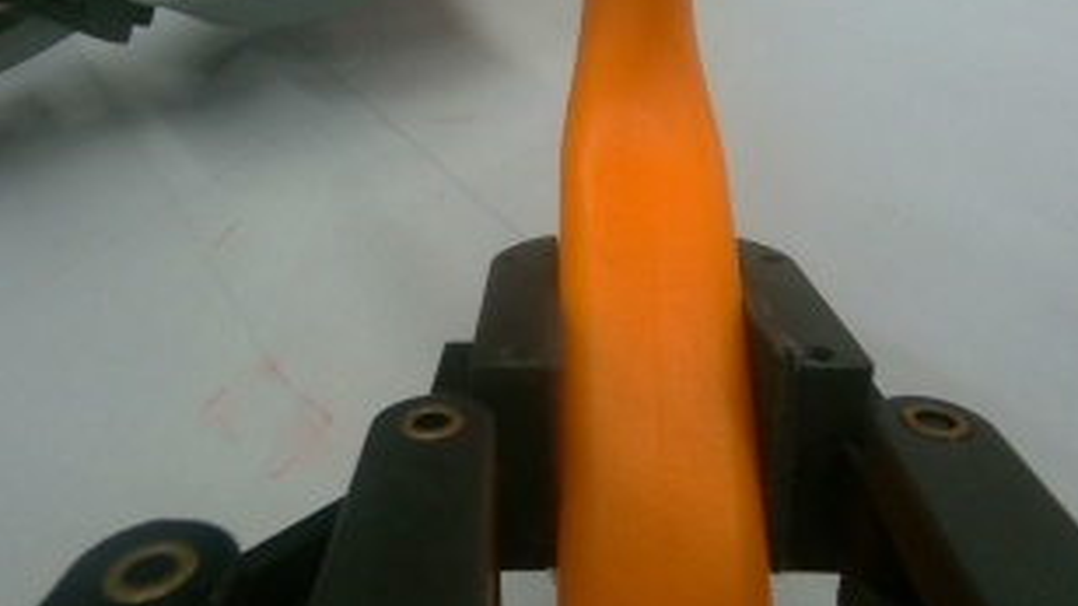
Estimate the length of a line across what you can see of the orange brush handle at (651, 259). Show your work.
Real size ≈ 2.1 cm
Edges: (560, 262), (731, 257)
Size in the image = √((731 - 560)² + (262 - 257)²) = 171 px
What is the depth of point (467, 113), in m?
0.321
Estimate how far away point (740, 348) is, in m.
0.086
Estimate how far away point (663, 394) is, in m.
0.082
